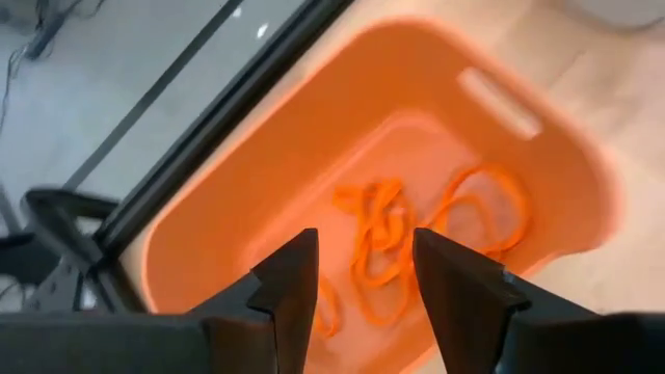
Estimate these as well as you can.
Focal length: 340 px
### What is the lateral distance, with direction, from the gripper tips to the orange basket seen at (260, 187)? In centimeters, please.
Just about 5.8 cm to the left.

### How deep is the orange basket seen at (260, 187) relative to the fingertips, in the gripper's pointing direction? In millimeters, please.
106 mm from the fingertips.

